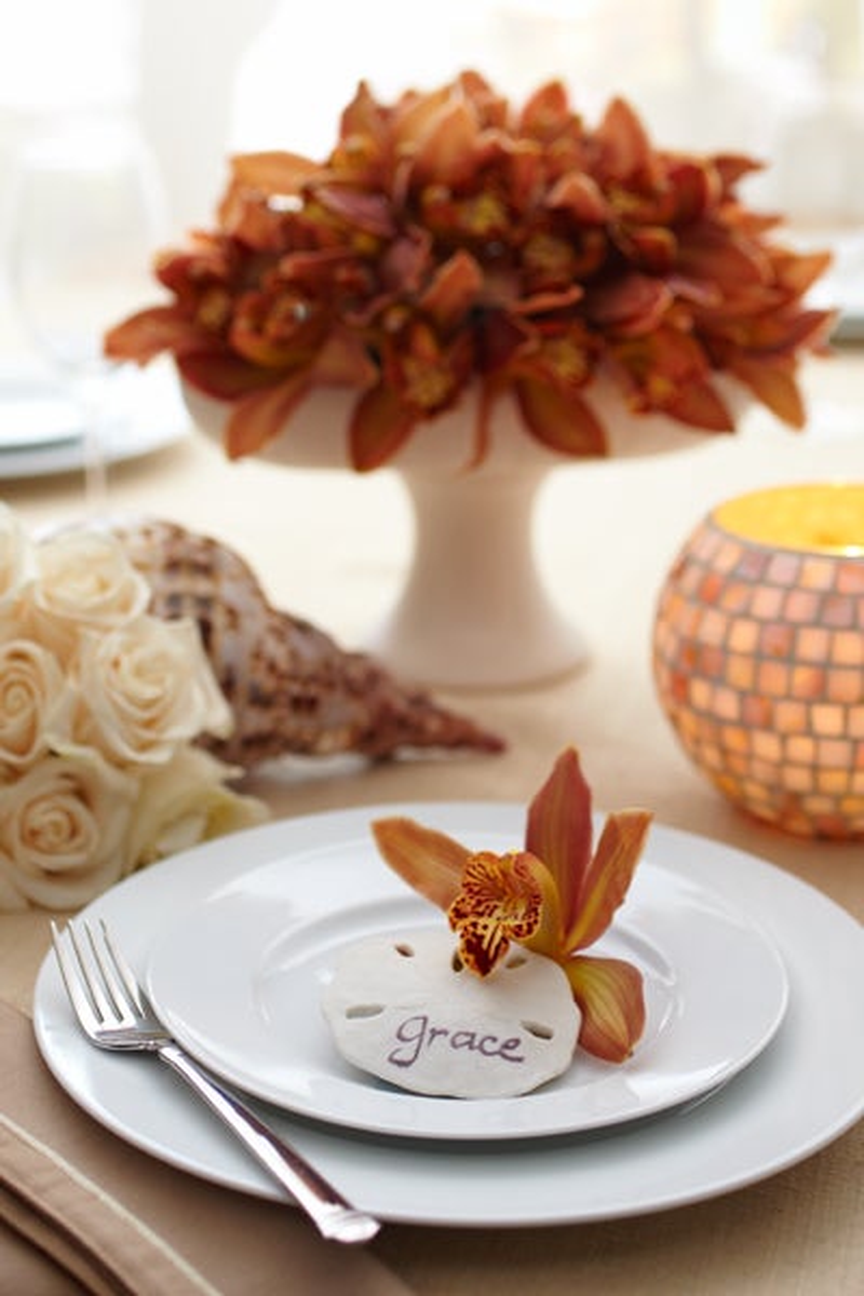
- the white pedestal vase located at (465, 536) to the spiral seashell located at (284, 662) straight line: 18.8 centimetres
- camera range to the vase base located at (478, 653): 132.1 centimetres
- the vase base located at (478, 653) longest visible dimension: 10.0 centimetres
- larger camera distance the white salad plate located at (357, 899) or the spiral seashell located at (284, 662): the spiral seashell
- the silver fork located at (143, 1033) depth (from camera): 92.3 centimetres
